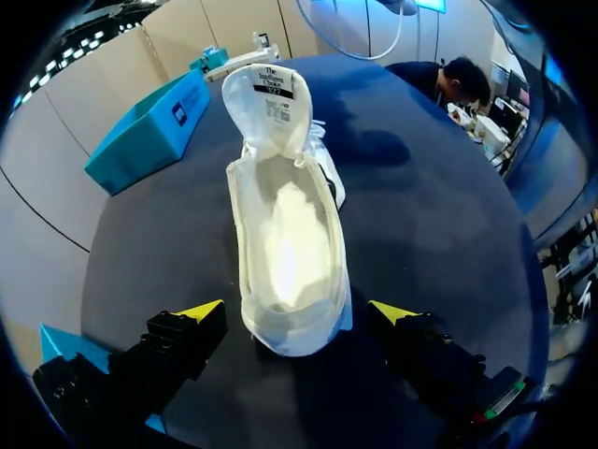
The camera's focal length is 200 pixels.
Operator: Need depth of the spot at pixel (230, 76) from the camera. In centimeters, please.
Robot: about 10.9 cm
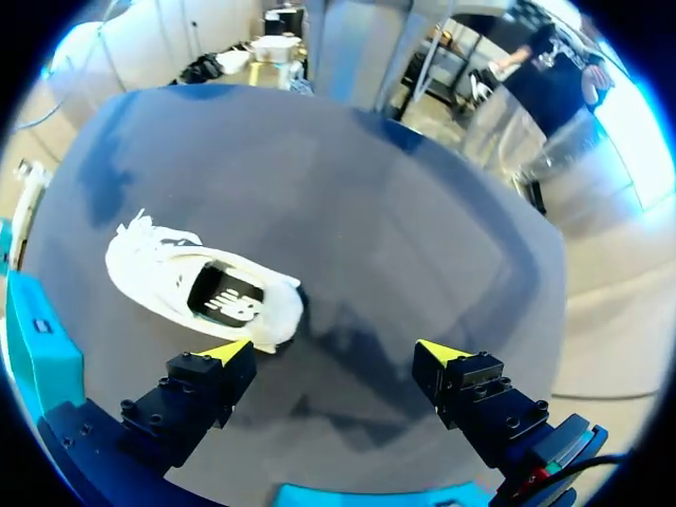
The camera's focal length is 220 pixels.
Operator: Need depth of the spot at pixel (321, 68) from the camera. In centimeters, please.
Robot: about 53.7 cm
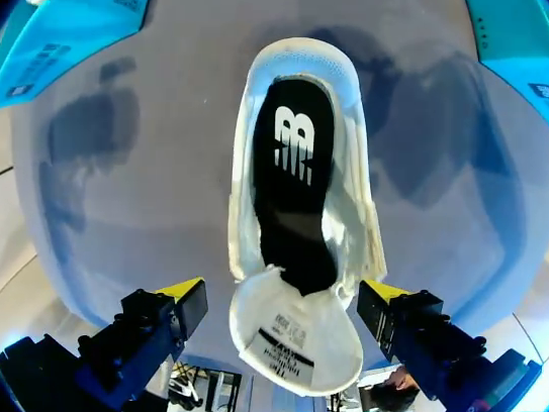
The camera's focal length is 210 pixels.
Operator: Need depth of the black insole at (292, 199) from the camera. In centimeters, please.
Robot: about 16.9 cm
